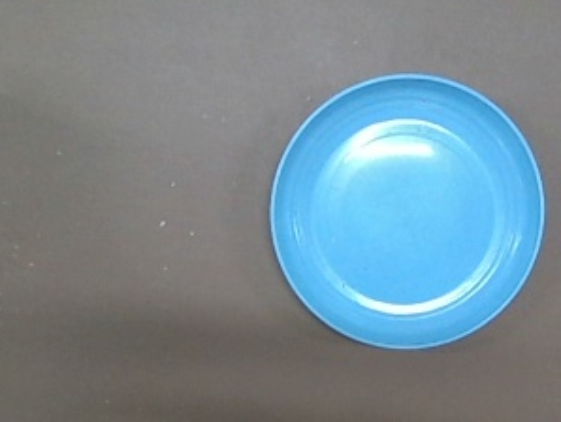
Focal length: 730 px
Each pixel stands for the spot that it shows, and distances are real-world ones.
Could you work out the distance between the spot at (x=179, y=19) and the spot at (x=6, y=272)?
roughly 22.6 centimetres
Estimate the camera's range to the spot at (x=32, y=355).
roughly 55.8 centimetres
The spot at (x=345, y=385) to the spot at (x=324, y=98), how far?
roughly 21.7 centimetres
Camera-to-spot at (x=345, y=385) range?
roughly 55.3 centimetres
